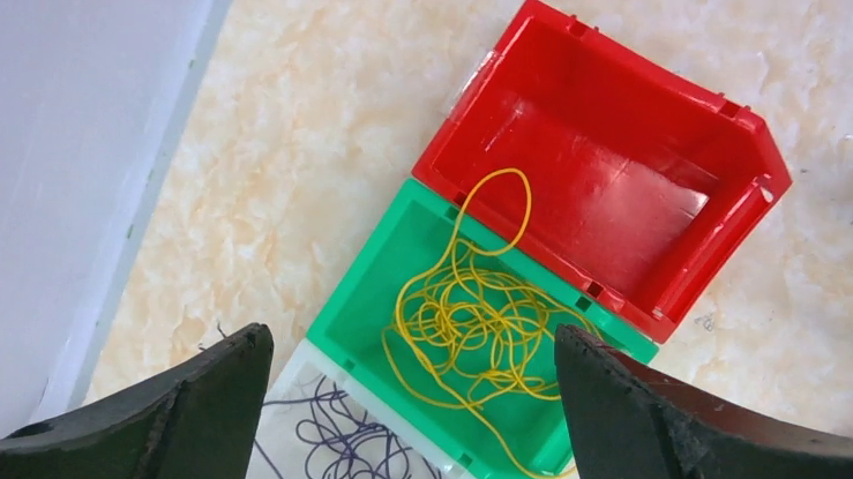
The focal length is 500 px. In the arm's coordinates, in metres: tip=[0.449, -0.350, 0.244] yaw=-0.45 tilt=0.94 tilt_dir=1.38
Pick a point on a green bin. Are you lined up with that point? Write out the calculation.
Green bin: at (352, 313)
Where the gripper would land if it went straight down: (506, 309)
Offset right in the image ≈ -0.089 m
Offset up in the image ≈ -0.002 m
Image right, in the arm's axes = (cos(yaw), sin(yaw)) = (cos(-0.45), sin(-0.45)) = (0.900, -0.435)
Image up, in the arm's axes = (-sin(yaw), cos(yaw)) = (0.435, 0.900)
Move = offset right · image right + offset up · image up = -0.089 · (0.900, -0.435) + (-0.002) · (0.435, 0.900) = (-0.081, 0.037) m
Target = tip + move = (0.449, -0.350) + (-0.081, 0.037) = (0.368, -0.313) m
Distance to move = √((-0.081)² + 0.037²) = 0.089 m
Lined up (within 0.02 m)? 0.089 ≥ 0.02, so no
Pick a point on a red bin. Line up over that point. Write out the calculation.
Red bin: at (606, 169)
Where the gripper would land if it went straight down: (506, 309)
Offset right in the image ≈ 0.066 m
Offset up in the image ≈ 0.096 m
Image right, in the arm's axes = (cos(yaw), sin(yaw)) = (cos(-0.45), sin(-0.45)) = (0.900, -0.435)
Image up, in the arm's axes = (-sin(yaw), cos(yaw)) = (0.435, 0.900)
Move = offset right · image right + offset up · image up = 0.066 · (0.900, -0.435) + 0.096 · (0.435, 0.900) = (0.101, 0.058) m
Target = tip + move = (0.449, -0.350) + (0.101, 0.058) = (0.550, -0.292) m
Distance to move = √(0.101² + 0.058²) = 0.116 m
Lined up before the move (within 0.02 m)? 0.116 ≥ 0.02, so no
